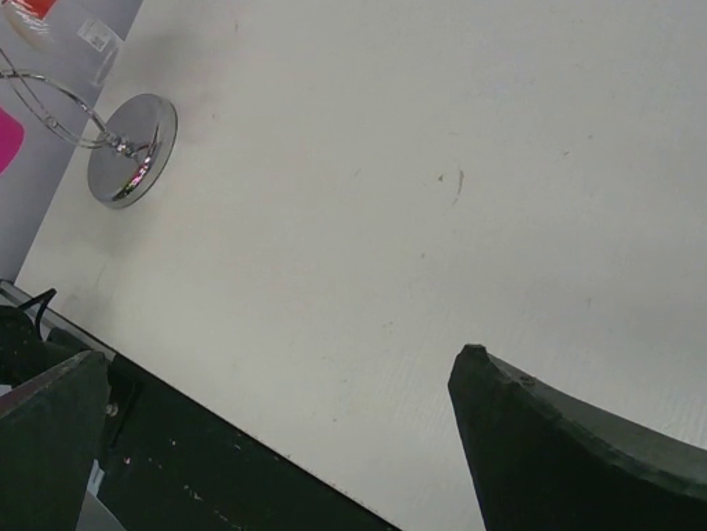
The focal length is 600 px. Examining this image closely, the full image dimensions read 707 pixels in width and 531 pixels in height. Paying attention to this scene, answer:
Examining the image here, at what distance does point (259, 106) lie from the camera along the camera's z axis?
60.7 cm

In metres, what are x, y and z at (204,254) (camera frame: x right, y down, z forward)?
(-0.147, -0.011, 0.574)

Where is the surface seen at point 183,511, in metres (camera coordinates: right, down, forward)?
(-0.141, 0.204, 0.472)

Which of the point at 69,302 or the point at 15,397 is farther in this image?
the point at 69,302

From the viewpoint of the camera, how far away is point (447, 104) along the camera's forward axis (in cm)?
47.2

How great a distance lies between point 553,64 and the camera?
43.3 cm

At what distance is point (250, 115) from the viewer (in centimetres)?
61.0

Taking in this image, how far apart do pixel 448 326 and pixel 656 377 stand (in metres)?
0.123

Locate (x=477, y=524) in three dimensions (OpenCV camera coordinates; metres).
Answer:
(0.071, 0.150, 0.348)

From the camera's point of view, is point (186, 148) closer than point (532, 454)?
No

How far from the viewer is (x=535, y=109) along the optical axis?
1.404 feet

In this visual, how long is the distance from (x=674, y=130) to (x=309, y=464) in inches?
12.40

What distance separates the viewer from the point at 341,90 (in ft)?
1.792

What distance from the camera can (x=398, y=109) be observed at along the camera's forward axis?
1.633 ft

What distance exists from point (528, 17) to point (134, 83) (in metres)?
0.541

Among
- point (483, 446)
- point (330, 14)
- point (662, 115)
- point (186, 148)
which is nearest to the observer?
point (483, 446)

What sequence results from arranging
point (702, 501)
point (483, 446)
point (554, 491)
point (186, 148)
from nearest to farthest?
point (702, 501)
point (554, 491)
point (483, 446)
point (186, 148)

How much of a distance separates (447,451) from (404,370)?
0.203 feet

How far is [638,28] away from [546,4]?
0.073 m

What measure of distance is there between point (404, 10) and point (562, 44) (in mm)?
160

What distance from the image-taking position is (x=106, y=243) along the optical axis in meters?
0.683

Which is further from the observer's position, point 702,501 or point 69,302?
point 69,302

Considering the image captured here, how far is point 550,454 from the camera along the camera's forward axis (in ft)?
0.324
